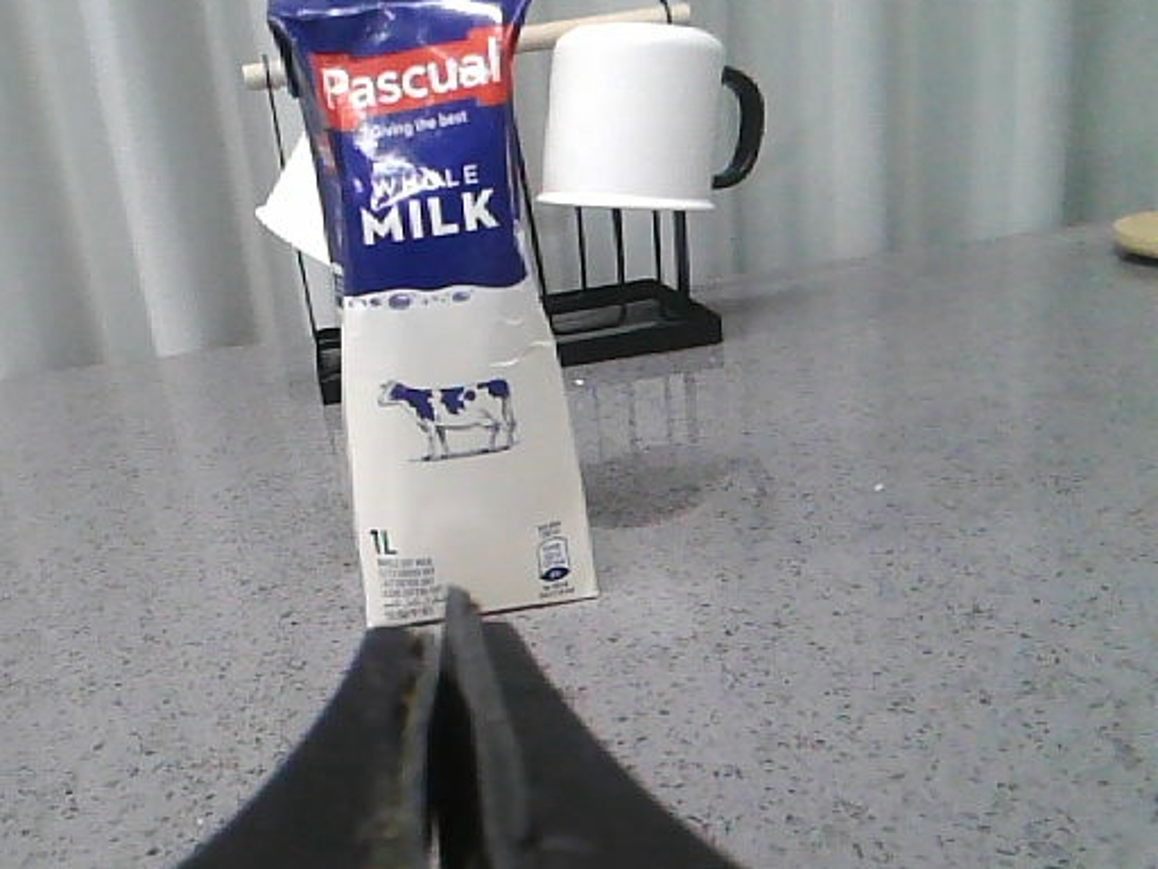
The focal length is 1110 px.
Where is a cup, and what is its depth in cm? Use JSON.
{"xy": [632, 84], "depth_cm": 54.1}
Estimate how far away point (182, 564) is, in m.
0.425
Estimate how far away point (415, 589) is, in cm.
34.6
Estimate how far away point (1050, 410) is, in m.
0.469
